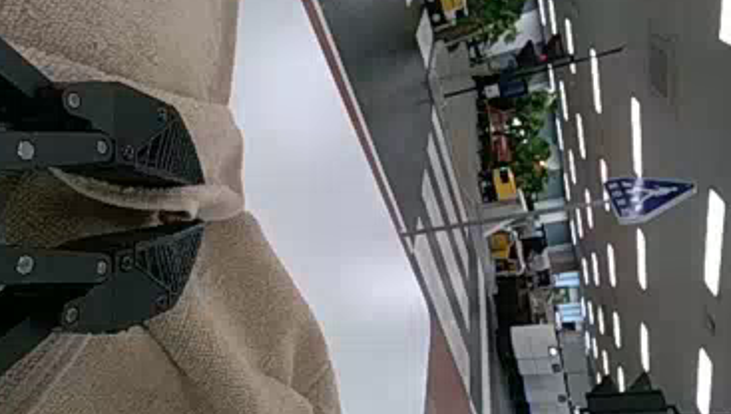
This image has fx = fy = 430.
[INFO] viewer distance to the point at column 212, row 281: 0.26 meters
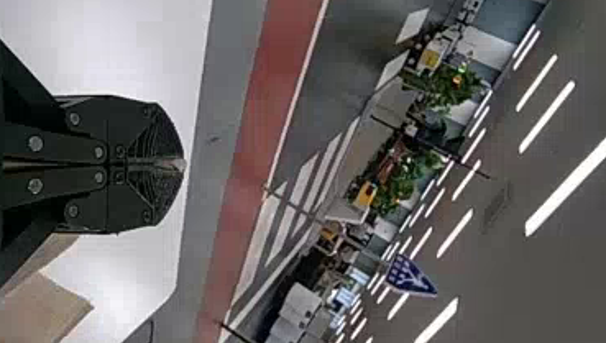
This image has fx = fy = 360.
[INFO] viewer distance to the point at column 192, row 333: 4.40 meters
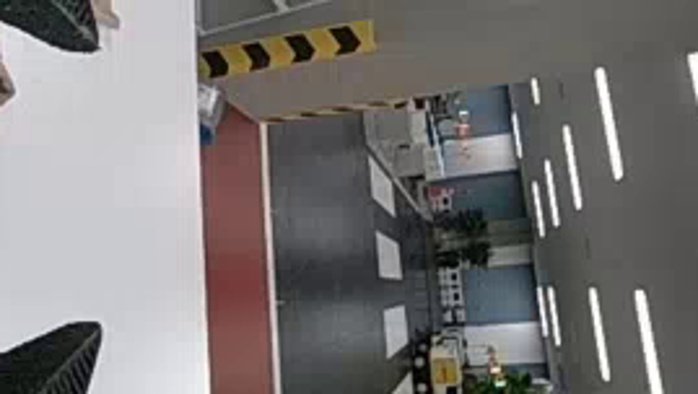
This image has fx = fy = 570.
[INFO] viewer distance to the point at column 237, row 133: 2.98 meters
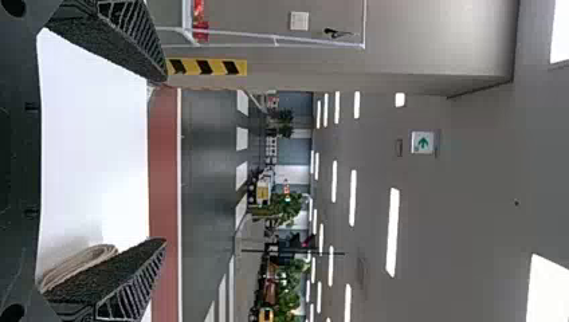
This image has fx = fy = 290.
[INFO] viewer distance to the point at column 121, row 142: 0.49 meters
